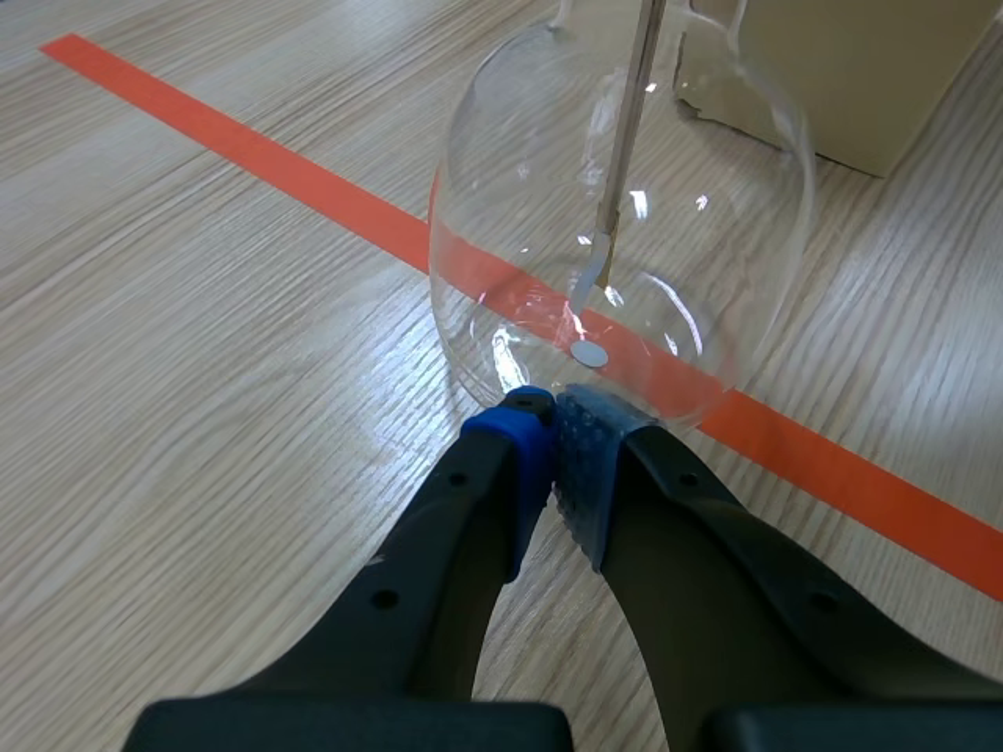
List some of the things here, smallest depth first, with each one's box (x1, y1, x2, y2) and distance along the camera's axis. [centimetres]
1. red tape strip: [42, 34, 1003, 600]; 16.3 cm
2. cardboard box: [675, 0, 1000, 175]; 22.6 cm

